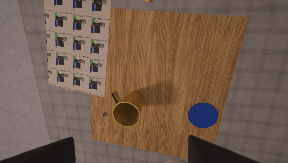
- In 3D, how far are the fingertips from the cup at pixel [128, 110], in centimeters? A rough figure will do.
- 39 centimeters
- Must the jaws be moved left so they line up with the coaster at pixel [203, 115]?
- no
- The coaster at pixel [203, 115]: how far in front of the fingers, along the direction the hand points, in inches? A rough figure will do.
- 15 inches
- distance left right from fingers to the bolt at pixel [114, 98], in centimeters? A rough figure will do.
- 9 centimeters left
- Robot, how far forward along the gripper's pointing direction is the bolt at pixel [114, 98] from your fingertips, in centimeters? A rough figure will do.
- 41 centimeters
